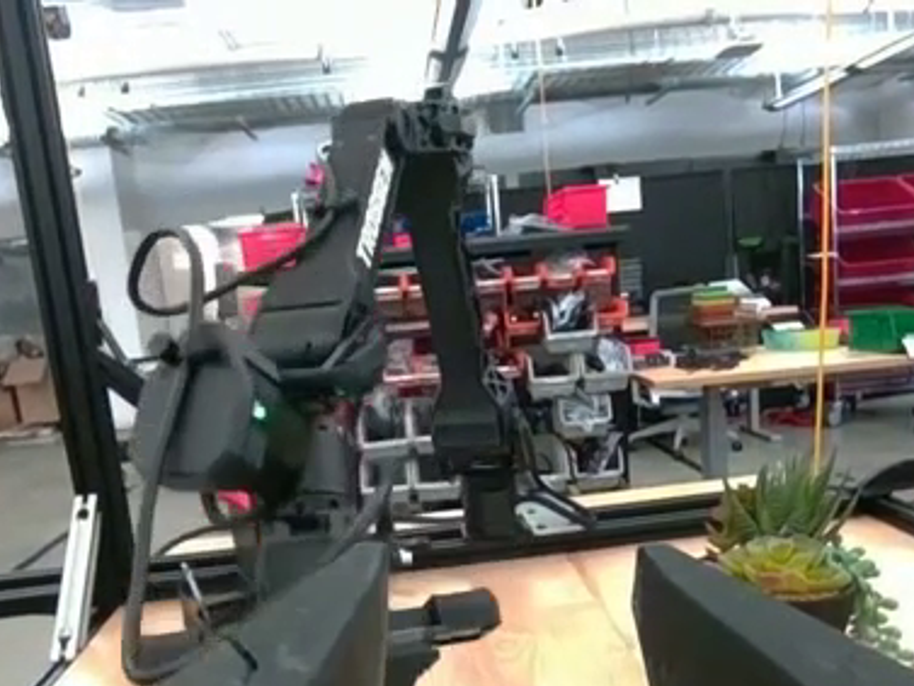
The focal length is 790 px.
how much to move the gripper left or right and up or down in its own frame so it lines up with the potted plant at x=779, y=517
right 21.0 cm and down 16.8 cm
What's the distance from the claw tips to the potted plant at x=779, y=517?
about 44.9 cm
